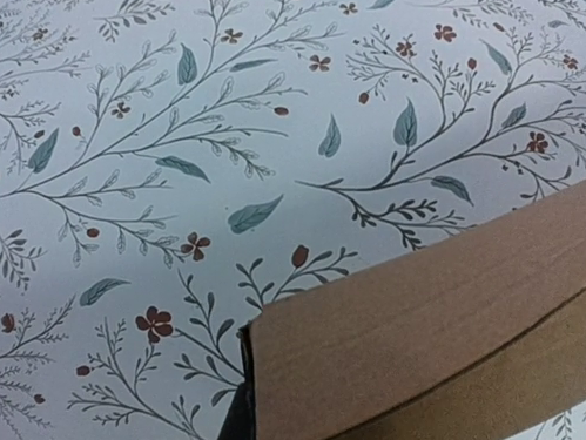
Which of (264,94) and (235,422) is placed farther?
(264,94)

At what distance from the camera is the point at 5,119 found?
232 mm

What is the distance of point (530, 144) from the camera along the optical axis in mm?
216

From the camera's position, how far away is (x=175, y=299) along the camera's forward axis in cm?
19.6

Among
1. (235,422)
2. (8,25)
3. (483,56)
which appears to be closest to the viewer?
(235,422)

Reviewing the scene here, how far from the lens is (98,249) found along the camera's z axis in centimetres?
20.4

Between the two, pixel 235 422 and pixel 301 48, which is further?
pixel 301 48

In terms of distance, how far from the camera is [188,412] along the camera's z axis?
0.591ft

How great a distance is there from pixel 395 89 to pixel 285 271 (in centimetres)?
12.6

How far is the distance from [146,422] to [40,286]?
99mm

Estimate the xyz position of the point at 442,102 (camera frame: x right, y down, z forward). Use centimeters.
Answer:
(9.1, -7.0, 22.5)

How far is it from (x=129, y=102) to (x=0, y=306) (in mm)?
154

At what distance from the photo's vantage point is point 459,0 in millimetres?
250

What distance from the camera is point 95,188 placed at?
0.214 metres

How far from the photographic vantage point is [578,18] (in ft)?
0.812

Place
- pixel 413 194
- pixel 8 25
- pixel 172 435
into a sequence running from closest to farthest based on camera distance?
pixel 172 435, pixel 413 194, pixel 8 25

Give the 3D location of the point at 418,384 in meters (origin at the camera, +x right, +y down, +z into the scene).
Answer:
(0.026, 0.034, 0.076)

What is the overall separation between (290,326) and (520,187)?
0.584 feet

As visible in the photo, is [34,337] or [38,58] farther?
[38,58]

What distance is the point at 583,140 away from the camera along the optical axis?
0.217 metres

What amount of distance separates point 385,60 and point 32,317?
0.265 meters

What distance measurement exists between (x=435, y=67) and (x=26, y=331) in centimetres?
29.7

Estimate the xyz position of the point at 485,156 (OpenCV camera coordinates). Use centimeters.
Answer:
(11.3, -3.5, 21.4)
